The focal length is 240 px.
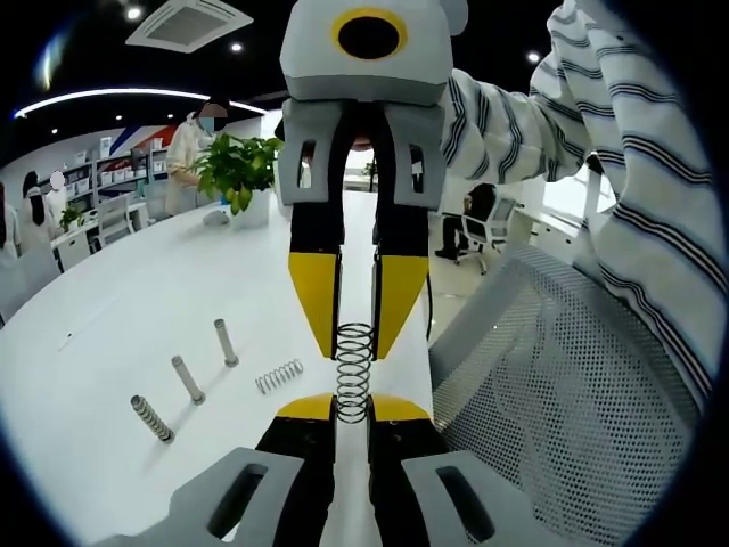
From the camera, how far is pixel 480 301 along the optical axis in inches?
9.53

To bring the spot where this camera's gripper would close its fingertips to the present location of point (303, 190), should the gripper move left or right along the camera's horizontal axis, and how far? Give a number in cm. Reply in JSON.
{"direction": "left", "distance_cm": 2.8}

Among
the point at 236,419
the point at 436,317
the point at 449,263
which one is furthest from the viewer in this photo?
the point at 449,263

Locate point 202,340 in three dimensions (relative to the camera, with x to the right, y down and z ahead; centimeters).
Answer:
(-20.6, 7.4, 26.2)

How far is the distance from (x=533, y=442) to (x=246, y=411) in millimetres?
251

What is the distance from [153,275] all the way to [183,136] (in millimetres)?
1261

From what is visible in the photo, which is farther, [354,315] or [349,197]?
[349,197]

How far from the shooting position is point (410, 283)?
9.9cm

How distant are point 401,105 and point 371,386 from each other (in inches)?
9.40

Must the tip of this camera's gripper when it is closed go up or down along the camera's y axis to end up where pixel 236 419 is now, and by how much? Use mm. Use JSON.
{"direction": "down", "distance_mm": 68}

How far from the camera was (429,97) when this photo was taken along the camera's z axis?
0.090 metres

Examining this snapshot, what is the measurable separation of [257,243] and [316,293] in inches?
22.73

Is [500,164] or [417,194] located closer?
[417,194]

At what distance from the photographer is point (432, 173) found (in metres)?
0.101

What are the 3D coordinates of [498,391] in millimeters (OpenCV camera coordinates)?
(136, 104, 189)

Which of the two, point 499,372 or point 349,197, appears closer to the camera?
point 499,372

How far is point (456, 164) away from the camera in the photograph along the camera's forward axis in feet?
0.614

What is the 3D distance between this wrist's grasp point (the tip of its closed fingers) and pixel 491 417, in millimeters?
152

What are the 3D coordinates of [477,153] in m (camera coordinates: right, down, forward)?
(0.106, -0.117, 0.173)

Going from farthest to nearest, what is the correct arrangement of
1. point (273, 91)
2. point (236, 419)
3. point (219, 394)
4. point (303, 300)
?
point (273, 91)
point (219, 394)
point (236, 419)
point (303, 300)

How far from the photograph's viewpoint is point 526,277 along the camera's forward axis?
0.640 ft

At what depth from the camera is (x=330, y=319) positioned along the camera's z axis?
10.0 centimetres

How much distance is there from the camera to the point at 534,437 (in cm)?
12.1

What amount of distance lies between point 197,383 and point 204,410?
0.128 ft

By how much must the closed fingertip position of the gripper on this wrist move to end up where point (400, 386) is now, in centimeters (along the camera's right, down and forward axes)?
(4.0, 4.9, 11.7)

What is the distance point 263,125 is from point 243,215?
5.698m

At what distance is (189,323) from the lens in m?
0.287
